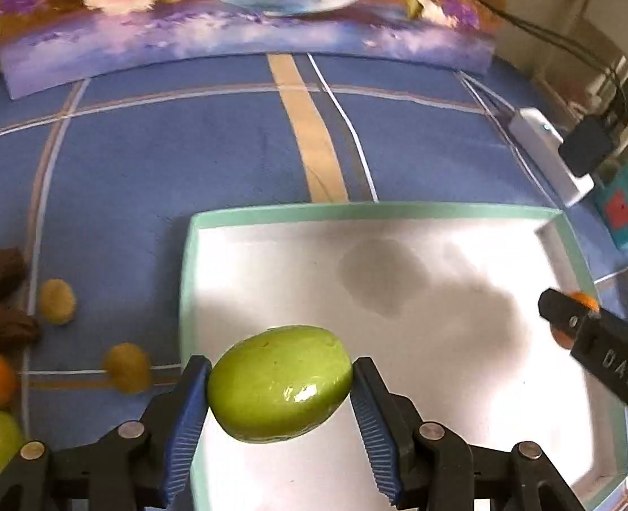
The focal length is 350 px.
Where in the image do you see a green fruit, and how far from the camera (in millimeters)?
(280, 392), 91 millimeters

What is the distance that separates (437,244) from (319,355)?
0.522 feet

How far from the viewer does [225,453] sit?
0.146 meters

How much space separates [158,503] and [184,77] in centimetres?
32.4

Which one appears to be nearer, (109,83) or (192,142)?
(192,142)

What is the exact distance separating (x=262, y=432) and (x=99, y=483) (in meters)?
0.051

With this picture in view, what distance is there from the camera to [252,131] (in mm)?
247

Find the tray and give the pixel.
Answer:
(576, 264)

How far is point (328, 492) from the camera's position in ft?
0.476

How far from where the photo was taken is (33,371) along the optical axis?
142 mm

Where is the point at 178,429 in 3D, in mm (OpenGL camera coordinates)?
(-32, -42, -71)

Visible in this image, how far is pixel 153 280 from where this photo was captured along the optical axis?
0.183m

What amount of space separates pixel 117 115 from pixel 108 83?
2.46 inches

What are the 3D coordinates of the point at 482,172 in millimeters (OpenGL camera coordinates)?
(153, 75, -280)

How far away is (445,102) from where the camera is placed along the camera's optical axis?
1.076 ft

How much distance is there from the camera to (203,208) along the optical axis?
0.688 feet

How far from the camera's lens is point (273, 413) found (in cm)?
8.9

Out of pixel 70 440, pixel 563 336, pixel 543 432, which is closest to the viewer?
pixel 70 440

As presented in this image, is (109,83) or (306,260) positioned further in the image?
(109,83)
